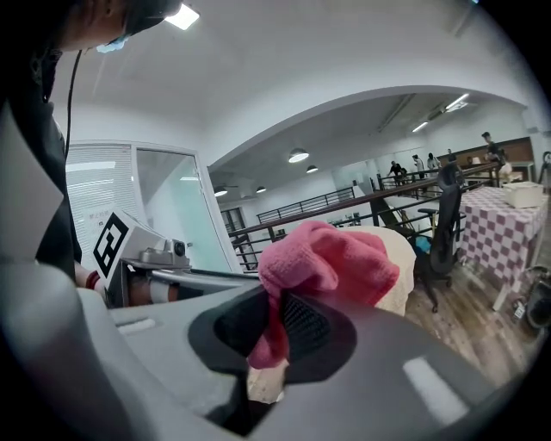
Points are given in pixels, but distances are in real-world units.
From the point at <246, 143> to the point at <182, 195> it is one hundred fifty-seven centimetres.
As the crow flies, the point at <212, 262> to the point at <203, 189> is one hundred thirty-six centimetres.
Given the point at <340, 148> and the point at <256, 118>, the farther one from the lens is the point at <340, 148>.
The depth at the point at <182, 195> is two hundred twenty centimetres.
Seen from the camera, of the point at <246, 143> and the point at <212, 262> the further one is the point at <212, 262>.
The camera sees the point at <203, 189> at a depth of two hundred four centimetres.
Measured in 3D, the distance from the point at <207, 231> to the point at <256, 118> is two hundred six centimetres.
